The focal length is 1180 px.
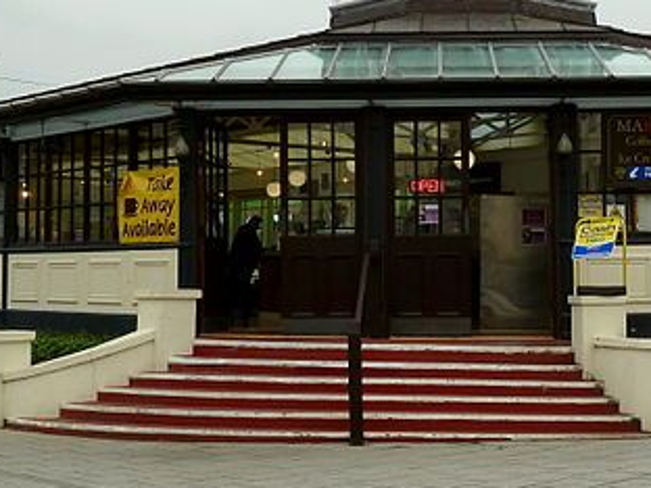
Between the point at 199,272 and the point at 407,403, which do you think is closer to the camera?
the point at 407,403

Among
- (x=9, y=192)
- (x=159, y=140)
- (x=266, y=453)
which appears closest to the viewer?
(x=266, y=453)

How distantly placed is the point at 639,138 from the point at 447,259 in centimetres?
278

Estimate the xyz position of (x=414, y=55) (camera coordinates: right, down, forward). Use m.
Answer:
(1.18, -2.51, 15.53)

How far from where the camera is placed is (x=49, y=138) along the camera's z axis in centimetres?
1816

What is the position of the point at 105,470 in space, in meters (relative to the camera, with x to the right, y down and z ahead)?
(-1.82, 1.89, 10.22)

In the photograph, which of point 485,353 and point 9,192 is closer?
point 485,353

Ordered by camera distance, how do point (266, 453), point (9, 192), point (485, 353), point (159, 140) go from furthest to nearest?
point (9, 192) > point (159, 140) > point (485, 353) > point (266, 453)

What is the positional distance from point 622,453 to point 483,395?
2214 millimetres

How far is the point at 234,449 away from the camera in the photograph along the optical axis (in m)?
11.2

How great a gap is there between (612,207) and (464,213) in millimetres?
1810

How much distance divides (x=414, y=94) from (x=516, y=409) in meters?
4.35

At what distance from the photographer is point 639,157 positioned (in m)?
14.1

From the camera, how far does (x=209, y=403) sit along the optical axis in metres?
12.5

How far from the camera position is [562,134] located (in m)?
14.0

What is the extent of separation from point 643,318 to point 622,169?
181 cm

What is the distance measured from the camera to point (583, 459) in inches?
385

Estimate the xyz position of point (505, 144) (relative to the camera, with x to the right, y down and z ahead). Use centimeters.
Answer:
(242, -133, 1562)

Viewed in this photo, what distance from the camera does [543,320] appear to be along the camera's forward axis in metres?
14.9

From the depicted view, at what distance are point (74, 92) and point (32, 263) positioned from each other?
291cm

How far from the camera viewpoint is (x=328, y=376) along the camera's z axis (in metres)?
12.7

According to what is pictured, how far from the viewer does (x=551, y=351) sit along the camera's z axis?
12.8 m

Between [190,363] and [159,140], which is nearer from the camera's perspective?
[190,363]
